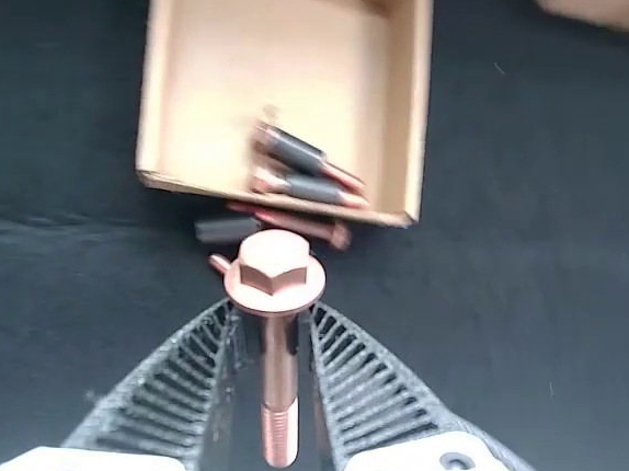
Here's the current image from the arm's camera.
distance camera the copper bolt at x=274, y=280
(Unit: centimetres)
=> About 11.6 centimetres.
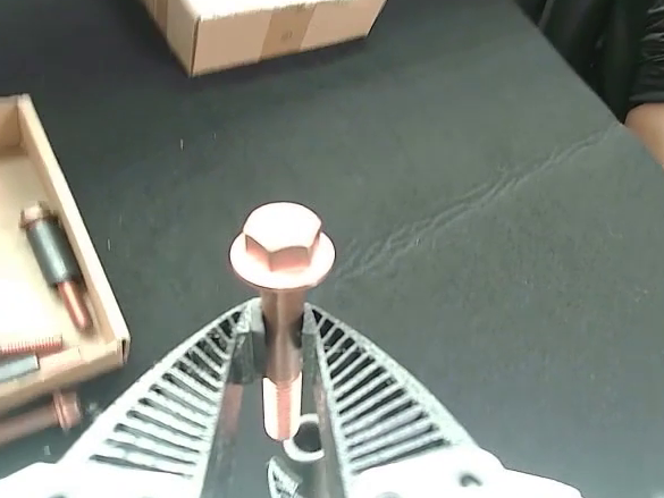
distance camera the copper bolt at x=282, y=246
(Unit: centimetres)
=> About 10.4 centimetres.
